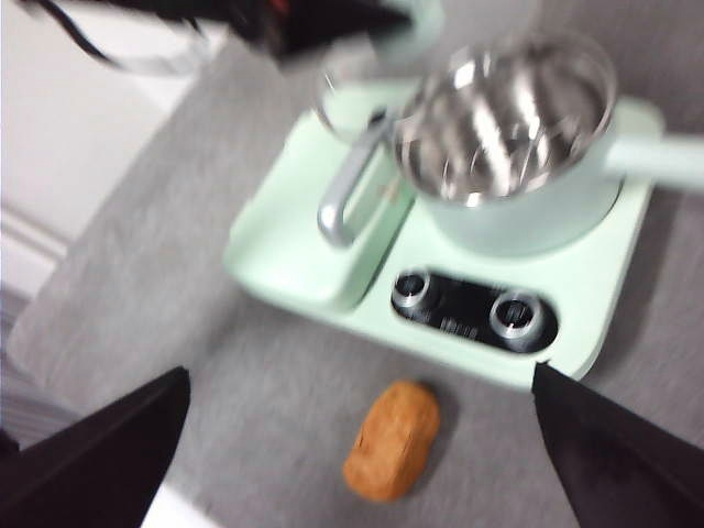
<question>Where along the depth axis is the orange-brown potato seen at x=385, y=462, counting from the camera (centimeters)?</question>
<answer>36.2 centimeters</answer>
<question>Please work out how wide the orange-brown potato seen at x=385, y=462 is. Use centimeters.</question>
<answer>5.5 centimeters</answer>
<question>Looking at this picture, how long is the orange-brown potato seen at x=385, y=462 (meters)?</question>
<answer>0.091 meters</answer>
